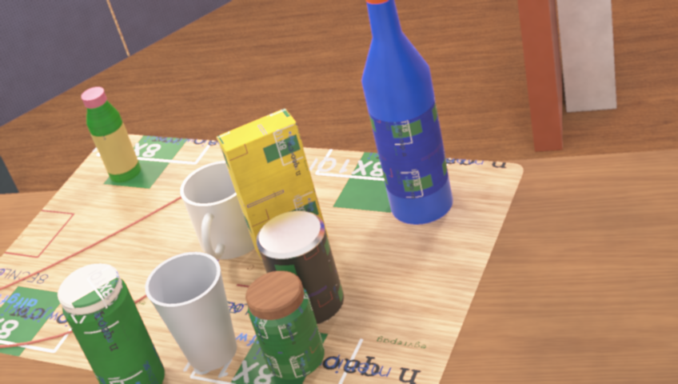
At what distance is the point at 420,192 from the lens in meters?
1.206

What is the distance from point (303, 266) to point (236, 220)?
0.174 metres

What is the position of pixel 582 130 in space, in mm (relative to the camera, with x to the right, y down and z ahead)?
(664, -167, 2849)

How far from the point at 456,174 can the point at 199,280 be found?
1.192 ft

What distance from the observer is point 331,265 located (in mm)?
1114

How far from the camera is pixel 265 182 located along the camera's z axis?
3.853ft

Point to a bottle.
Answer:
(110, 137)

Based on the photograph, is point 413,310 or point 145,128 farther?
point 145,128

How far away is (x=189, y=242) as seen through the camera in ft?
4.263

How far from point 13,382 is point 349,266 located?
40.0 cm

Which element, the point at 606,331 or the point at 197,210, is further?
the point at 197,210

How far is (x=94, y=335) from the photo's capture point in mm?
1033

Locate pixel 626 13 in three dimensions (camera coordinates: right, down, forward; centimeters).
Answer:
(89.9, -55.9, 326.9)

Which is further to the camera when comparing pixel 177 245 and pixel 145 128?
pixel 145 128

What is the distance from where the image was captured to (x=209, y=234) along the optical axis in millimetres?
1199

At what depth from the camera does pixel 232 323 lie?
44.16 inches

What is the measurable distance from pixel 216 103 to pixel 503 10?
988mm

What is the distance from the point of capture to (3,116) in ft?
11.541
